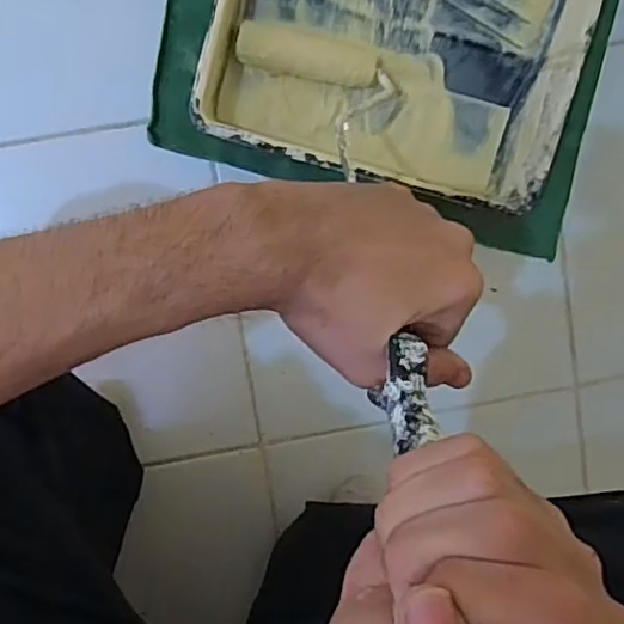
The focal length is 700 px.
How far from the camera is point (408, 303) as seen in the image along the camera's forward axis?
0.30m

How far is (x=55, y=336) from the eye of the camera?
243mm

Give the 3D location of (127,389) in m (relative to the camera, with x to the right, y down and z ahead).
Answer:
(-0.168, 0.070, 0.614)

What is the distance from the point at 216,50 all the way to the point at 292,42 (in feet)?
0.21

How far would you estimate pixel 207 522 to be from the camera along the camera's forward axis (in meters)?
0.71

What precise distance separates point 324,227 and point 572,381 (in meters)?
0.46

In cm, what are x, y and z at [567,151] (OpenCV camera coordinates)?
(22.0, -14.1, 66.1)

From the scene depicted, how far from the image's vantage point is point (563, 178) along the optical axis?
0.66 metres

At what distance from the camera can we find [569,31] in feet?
1.92

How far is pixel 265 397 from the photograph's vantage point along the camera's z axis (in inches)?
25.06

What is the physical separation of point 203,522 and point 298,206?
0.50 meters

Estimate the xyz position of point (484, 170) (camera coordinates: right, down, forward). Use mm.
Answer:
(145, -122, 639)

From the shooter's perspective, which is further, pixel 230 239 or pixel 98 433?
pixel 98 433

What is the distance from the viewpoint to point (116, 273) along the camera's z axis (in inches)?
9.96

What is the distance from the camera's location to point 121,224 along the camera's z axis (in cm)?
26.7

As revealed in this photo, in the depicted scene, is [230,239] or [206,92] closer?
[230,239]

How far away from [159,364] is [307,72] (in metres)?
0.28

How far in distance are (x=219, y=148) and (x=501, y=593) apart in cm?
49.5

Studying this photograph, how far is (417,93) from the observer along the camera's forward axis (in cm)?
61.8

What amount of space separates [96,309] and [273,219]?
80mm
